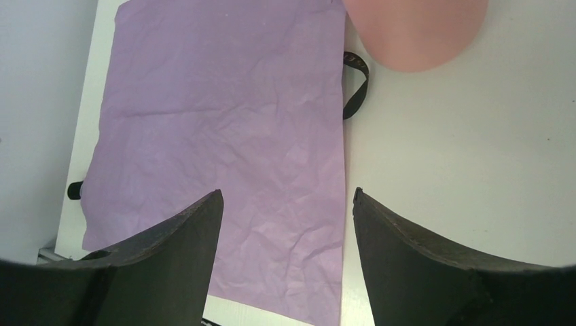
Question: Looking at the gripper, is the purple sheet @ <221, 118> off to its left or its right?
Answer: left

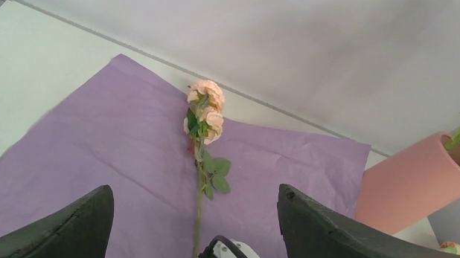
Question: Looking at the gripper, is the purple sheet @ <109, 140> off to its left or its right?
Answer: left

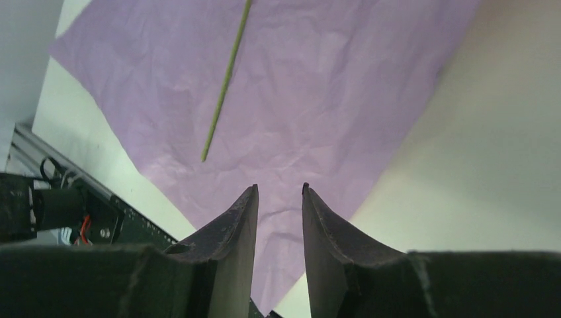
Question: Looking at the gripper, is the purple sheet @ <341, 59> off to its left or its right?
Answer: right

